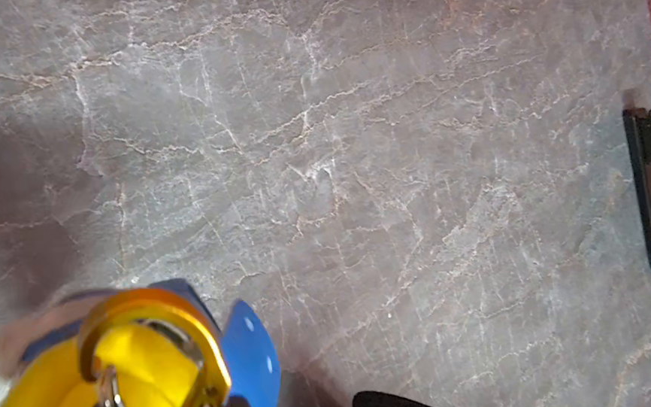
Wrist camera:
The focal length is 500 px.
Q: Tell me: the surface at (8,308) or the surface at (395,210), which is nearer the camera?
1. the surface at (395,210) 2. the surface at (8,308)
A: 2
Q: Give the depth of the surface at (564,191) relative to the camera.
1. 79.3cm 2. 123.6cm 3. 50.9cm 4. 32.6cm
A: 3
Q: How much distance separates the camera from the surface at (170,41)?
1. 15.1cm 2. 24.0cm
A: 2
